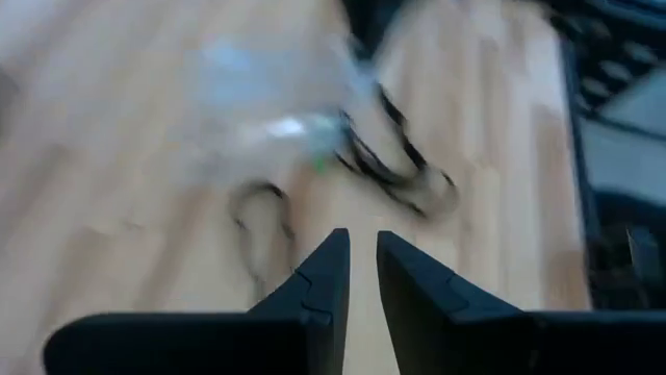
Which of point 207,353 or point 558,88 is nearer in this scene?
point 207,353

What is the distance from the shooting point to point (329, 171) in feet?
1.11

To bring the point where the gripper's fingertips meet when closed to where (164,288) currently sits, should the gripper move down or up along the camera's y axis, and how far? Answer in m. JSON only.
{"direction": "down", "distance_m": 0.060}

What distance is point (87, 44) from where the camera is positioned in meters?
0.35

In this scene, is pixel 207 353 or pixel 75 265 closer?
pixel 207 353

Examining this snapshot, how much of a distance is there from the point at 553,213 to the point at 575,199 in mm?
39

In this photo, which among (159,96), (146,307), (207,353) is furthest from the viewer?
(159,96)

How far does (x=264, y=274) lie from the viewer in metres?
0.29

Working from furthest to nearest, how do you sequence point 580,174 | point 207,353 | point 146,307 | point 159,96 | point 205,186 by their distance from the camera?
point 580,174 → point 159,96 → point 205,186 → point 146,307 → point 207,353

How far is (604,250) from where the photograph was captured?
1.091ft

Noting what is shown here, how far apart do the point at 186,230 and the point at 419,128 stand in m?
0.26

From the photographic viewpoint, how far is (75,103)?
12.79 inches

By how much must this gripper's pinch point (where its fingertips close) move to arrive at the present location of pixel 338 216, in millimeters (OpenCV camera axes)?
(-7, 5, 212)

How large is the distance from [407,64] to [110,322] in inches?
17.13

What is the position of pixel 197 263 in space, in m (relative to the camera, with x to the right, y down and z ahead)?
(-0.117, 0.061, 0.284)

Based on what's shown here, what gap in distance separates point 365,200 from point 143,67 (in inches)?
10.78

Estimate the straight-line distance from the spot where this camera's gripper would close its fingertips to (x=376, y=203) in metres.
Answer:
0.23

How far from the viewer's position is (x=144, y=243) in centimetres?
28.3

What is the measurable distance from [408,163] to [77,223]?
0.31 m

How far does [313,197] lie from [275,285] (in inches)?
3.52

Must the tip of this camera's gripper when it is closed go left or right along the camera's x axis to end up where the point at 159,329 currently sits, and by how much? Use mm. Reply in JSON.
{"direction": "left", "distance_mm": 28}

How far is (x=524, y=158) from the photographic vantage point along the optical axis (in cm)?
38.7

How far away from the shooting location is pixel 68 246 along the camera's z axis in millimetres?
273

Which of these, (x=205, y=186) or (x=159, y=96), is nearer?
(x=205, y=186)

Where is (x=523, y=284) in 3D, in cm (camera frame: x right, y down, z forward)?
(18.2, 9.1, 32.3)

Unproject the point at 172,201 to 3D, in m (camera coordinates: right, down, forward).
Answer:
(-0.147, 0.010, 0.302)

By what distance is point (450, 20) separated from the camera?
0.47 metres
